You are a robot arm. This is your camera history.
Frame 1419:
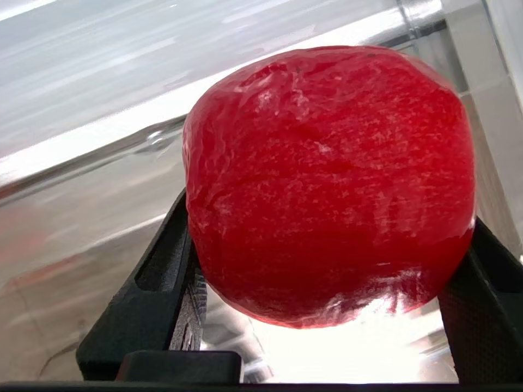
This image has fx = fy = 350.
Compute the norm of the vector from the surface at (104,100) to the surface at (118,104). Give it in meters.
0.010
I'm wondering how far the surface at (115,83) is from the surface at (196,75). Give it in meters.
0.056
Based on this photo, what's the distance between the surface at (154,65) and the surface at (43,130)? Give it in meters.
0.090
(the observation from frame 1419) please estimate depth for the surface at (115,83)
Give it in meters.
0.254
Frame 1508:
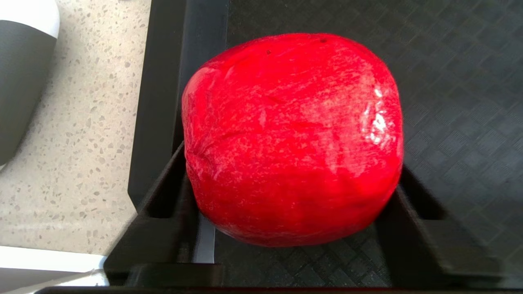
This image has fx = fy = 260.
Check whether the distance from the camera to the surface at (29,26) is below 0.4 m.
Yes
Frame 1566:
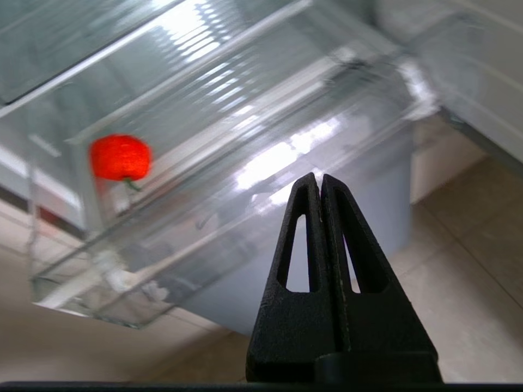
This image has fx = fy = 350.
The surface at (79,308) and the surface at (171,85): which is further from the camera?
surface at (171,85)
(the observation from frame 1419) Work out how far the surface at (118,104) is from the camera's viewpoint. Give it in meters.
0.256
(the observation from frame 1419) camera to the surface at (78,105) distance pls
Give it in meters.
0.256
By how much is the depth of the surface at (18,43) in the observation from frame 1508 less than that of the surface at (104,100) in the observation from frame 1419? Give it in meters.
0.069
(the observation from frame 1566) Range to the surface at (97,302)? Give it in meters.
0.383
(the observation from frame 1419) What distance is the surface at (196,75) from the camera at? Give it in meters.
0.256
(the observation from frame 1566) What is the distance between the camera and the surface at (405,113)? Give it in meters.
0.415
